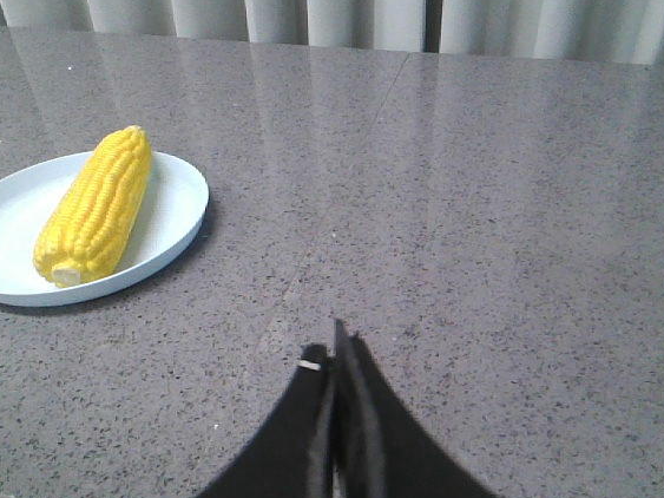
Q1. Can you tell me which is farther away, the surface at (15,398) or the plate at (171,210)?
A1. the plate at (171,210)

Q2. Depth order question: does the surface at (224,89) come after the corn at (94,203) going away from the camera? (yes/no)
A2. yes

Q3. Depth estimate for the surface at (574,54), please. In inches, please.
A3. 28.0 in

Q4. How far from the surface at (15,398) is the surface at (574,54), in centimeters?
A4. 68.9 cm

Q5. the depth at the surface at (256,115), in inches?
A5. 23.6 in

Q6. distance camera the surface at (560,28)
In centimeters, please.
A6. 68.6 cm

